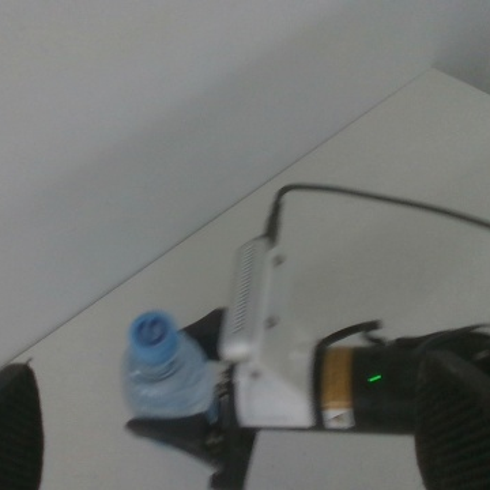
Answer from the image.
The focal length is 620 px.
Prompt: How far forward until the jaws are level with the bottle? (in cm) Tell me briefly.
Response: Around 25.6 cm forward.

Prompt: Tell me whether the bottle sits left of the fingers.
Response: yes

